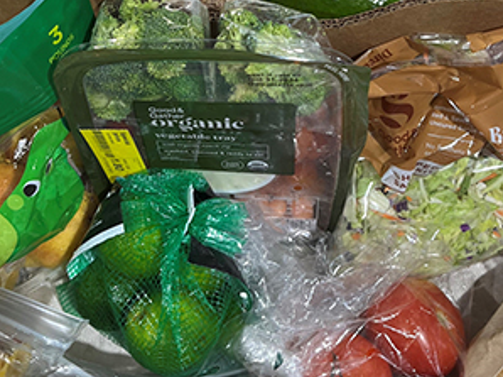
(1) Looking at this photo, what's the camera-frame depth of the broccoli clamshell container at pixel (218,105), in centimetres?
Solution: 59.3
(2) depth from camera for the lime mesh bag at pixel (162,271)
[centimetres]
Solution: 61.8
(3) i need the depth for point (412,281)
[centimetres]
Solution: 69.3
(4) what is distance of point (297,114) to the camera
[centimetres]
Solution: 60.2
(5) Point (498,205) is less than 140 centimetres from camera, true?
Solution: yep
